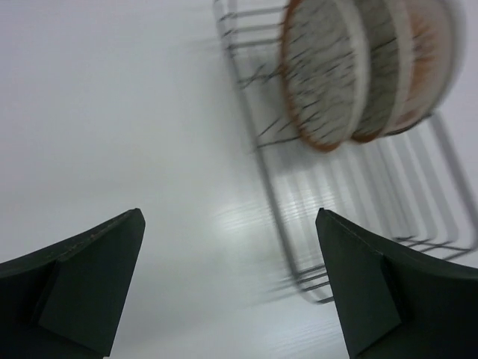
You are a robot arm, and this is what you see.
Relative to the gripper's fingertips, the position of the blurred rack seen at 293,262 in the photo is lower.
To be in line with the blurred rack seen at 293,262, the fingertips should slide 8.5 cm to the right.
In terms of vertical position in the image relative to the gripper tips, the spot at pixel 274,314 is further down.
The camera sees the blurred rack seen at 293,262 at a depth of 43.2 cm.
